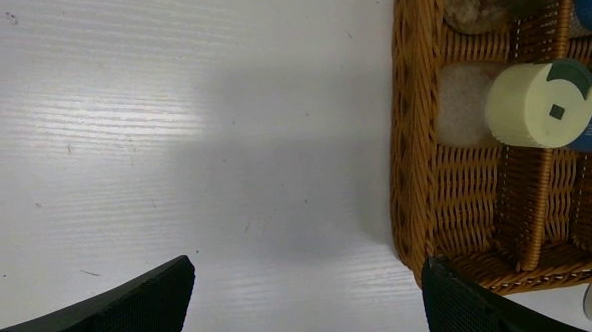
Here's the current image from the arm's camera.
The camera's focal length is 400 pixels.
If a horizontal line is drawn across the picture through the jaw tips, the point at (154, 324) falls below it.
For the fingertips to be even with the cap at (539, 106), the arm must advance 96 mm.
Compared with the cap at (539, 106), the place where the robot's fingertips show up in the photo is lower.
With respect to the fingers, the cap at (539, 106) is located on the right.
